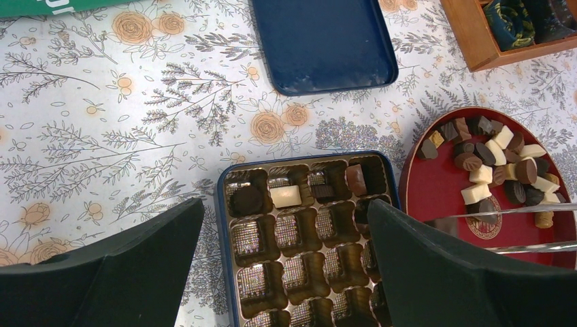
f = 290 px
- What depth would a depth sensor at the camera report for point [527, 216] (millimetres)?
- 435 mm
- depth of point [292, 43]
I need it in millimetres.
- 371 mm
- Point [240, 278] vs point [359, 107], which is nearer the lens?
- point [240, 278]
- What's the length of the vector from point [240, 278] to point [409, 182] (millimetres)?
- 242 mm
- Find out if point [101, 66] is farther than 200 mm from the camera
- yes
